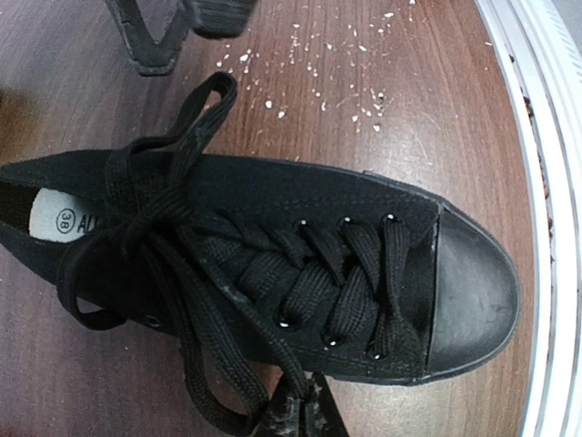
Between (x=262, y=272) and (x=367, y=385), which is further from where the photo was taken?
(x=367, y=385)

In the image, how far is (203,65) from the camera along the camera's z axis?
166mm

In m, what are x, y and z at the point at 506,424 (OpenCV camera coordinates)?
(0.125, 0.119, 0.129)

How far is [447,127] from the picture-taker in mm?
163

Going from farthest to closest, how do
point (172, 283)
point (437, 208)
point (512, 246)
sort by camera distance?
1. point (512, 246)
2. point (437, 208)
3. point (172, 283)

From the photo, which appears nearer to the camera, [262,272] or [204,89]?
[262,272]

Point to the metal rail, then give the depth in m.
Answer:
[546, 182], 0.160 m

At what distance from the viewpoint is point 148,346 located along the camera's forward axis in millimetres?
134

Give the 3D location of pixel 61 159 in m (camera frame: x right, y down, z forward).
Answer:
(-0.102, -0.029, 0.102)

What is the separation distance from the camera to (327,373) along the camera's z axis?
0.322 feet

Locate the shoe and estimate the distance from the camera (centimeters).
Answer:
(273, 264), 9.3 centimeters

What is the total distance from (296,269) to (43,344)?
0.542 ft

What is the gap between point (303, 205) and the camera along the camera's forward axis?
0.378ft

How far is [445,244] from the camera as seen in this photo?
10.8 cm

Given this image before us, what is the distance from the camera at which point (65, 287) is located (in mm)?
81

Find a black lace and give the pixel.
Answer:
(287, 360)

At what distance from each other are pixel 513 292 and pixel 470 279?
0.024 m

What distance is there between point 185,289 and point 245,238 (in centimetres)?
2.4

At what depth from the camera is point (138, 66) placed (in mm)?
107

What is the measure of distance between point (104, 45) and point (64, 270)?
18.9 cm
